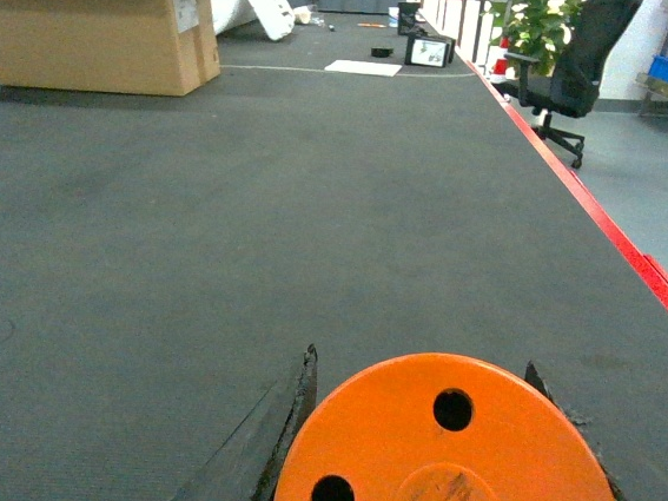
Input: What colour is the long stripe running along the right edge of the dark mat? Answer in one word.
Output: Red
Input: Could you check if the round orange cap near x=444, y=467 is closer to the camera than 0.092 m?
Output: yes
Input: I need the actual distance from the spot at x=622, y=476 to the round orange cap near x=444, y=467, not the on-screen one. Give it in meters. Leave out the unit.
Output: 0.024
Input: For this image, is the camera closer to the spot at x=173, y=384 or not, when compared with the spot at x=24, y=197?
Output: yes
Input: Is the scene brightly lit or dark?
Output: The scene is brightly and fairly evenly lit.
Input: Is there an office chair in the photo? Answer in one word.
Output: Yes
